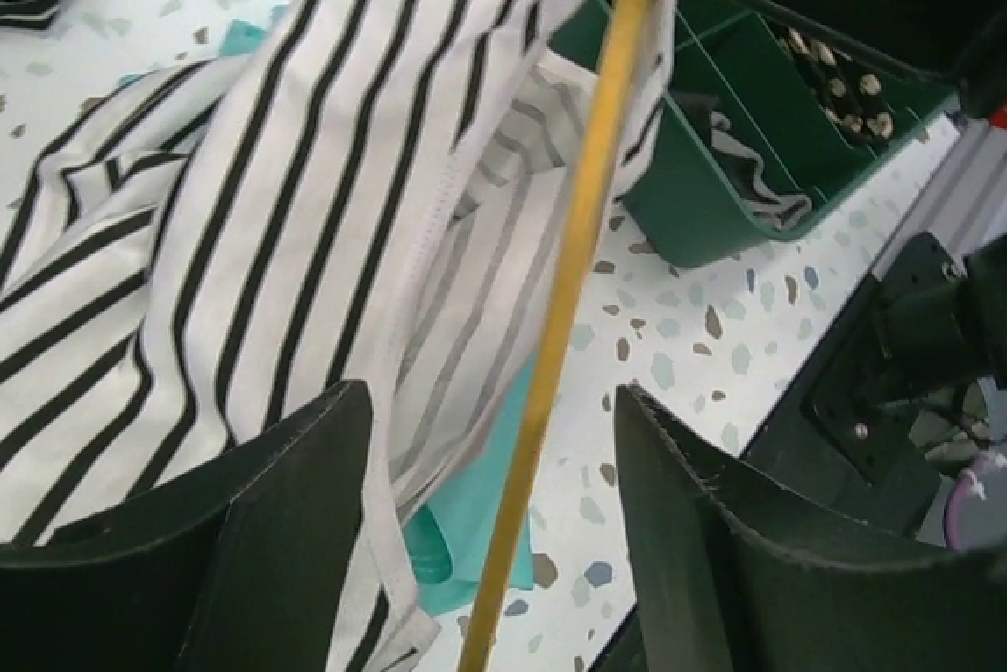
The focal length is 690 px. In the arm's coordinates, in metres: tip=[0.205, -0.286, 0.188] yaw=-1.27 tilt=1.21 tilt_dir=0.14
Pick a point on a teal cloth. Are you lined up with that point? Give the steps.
Teal cloth: pixel (449, 529)
Going straight down, the gripper lands at: (349, 465)
Offset right in the image ≈ 0.035 m
Offset up in the image ≈ -0.026 m
Image right, in the arm's axes = (cos(yaw), sin(yaw)) = (cos(-1.27), sin(-1.27)) = (0.296, -0.955)
Image up, in the arm's axes = (-sin(yaw), cos(yaw)) = (0.955, 0.296)
Move = offset right × image right + offset up × image up = 0.035 × (0.296, -0.955) + (-0.026) × (0.955, 0.296) = (-0.014, -0.041) m
Goal = tip + move = (0.205, -0.286) + (-0.014, -0.041) = (0.191, -0.327) m
Distance to move = √((-0.014)² + (-0.041)²) = 0.043 m
Lined up (within 0.02 m)? 0.043 ≥ 0.02, so no
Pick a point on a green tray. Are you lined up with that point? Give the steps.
Green tray: pixel (686, 207)
Going straight down, the gripper lands at: (349, 465)
Offset right in the image ≈ 0.157 m
Offset up in the image ≈ 0.134 m
Image right, in the arm's axes = (cos(yaw), sin(yaw)) = (cos(-1.27), sin(-1.27)) = (0.296, -0.955)
Image up, in the arm's axes = (-sin(yaw), cos(yaw)) = (0.955, 0.296)
Move = offset right × image right + offset up × image up = 0.157 × (0.296, -0.955) + 0.134 × (0.955, 0.296) = (0.174, -0.110) m
Goal = tip + move = (0.205, -0.286) + (0.174, -0.110) = (0.379, -0.396) m
Distance to move = √(0.174² + (-0.110)²) = 0.206 m
Lined up (within 0.02 m)? 0.206 ≥ 0.02, so no
